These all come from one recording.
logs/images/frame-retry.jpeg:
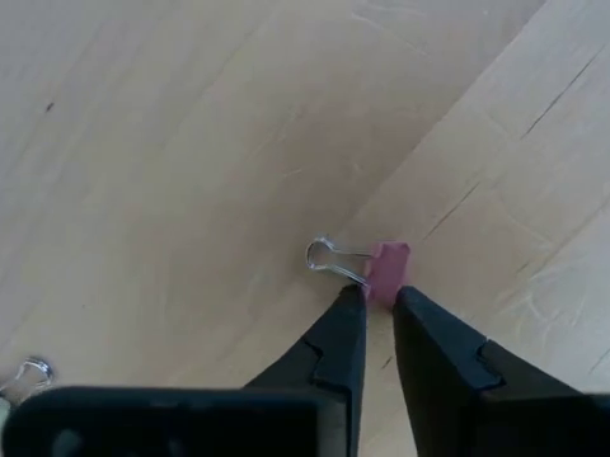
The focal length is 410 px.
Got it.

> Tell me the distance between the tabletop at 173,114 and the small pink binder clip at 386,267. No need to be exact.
approximately 6 cm
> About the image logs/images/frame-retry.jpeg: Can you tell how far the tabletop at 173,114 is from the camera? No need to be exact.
approximately 10 cm
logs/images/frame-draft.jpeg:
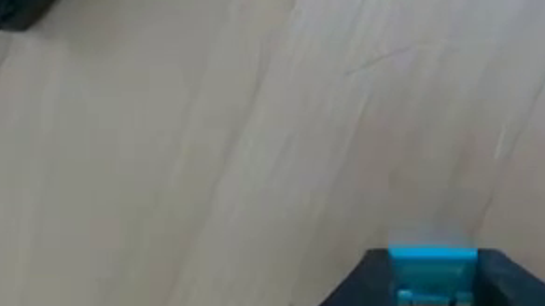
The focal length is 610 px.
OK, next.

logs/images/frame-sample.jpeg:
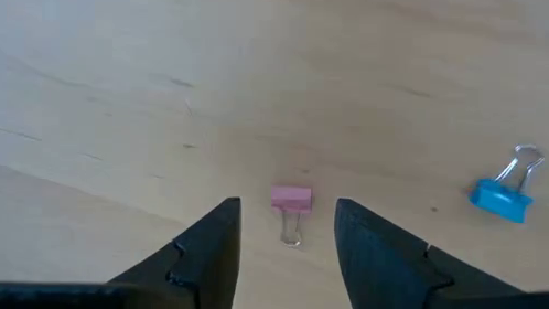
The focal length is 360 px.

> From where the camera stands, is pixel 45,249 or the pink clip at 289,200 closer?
the pink clip at 289,200
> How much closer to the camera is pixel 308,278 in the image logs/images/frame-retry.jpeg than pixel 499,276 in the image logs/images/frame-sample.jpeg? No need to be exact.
3 cm
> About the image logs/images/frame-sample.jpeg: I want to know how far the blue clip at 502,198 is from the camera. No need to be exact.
approximately 12 cm
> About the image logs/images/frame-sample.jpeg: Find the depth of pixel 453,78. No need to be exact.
approximately 12 cm
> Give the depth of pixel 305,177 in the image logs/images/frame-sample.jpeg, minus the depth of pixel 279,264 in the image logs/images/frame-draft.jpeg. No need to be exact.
3 cm
